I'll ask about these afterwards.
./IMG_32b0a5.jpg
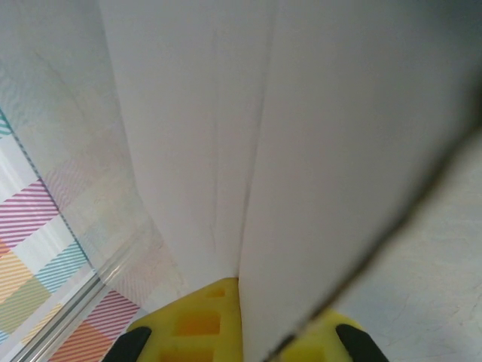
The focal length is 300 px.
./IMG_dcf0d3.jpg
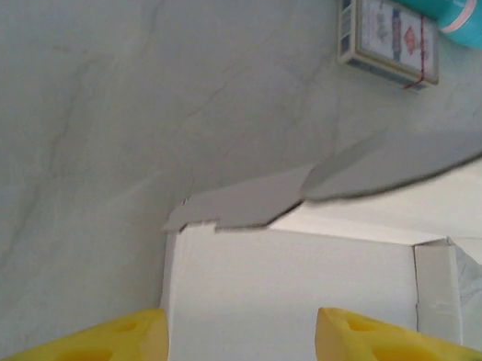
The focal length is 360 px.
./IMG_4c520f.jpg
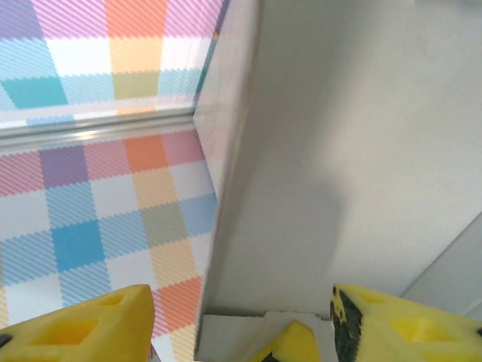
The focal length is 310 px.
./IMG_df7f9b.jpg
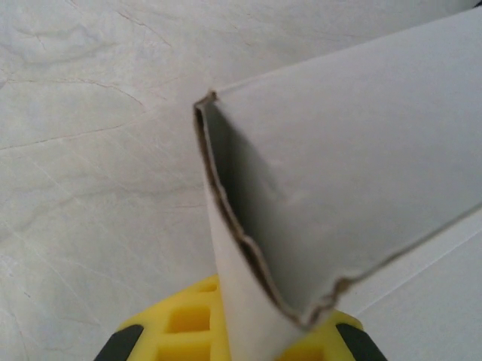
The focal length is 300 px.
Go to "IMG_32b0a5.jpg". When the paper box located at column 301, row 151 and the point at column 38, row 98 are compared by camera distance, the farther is the point at column 38, row 98.
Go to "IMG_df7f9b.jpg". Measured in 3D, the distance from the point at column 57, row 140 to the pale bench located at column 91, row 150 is 2.4cm.
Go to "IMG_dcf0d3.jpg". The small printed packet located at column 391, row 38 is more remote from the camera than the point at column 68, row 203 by 9.8cm.
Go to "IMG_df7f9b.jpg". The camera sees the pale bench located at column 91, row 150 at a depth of 20.1cm.
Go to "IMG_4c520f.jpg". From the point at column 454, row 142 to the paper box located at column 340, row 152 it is 4.7cm.
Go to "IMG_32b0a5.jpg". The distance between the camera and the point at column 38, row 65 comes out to 24.0cm.
